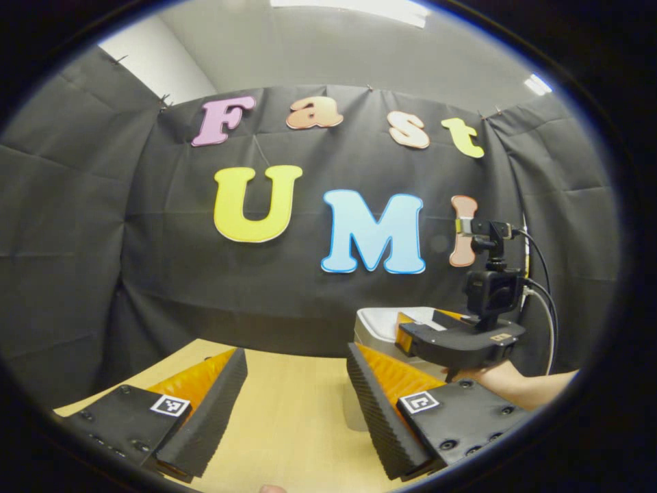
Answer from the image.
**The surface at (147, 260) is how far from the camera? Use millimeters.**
about 717 mm

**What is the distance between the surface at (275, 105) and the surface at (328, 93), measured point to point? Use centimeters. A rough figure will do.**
about 27 cm

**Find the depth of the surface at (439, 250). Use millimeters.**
about 779 mm

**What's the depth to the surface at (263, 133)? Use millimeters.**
about 788 mm

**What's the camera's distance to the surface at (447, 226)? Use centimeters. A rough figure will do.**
about 79 cm

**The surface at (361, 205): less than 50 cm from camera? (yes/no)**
no

